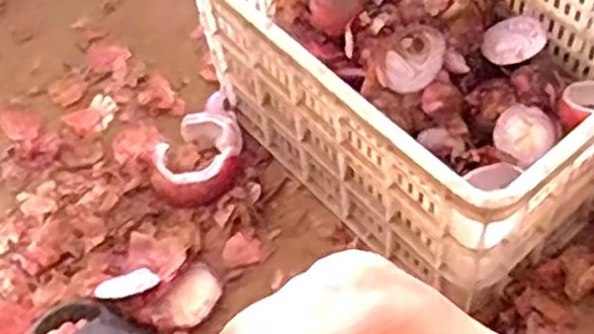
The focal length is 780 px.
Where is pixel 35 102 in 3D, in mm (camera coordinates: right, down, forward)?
(-394, -98, 1193)

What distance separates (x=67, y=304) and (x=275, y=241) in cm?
26.5

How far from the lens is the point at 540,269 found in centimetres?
95.1

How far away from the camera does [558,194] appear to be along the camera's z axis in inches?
32.14

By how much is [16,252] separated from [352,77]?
489 mm

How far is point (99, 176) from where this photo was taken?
3.540ft

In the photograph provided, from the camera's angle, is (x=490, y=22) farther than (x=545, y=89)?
Yes

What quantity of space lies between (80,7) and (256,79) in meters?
0.47

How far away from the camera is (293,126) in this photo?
97.5 centimetres

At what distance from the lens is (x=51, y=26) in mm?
1291

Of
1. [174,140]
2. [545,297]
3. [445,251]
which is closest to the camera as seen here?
[445,251]

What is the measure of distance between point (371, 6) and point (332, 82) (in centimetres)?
25.6

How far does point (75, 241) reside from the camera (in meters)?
1.02

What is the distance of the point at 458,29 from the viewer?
3.119 feet

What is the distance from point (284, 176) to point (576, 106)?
0.40 metres

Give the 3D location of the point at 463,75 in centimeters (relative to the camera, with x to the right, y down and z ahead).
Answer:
(21.8, -11.9, 99.4)

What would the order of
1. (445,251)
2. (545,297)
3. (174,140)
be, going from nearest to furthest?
(445,251) → (545,297) → (174,140)

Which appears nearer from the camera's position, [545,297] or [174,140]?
[545,297]

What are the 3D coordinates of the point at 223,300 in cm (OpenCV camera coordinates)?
(-9.1, 16.5, 98.1)

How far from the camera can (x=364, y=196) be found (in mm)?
927

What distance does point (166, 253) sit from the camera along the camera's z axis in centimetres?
101.7

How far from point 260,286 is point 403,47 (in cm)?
34.7
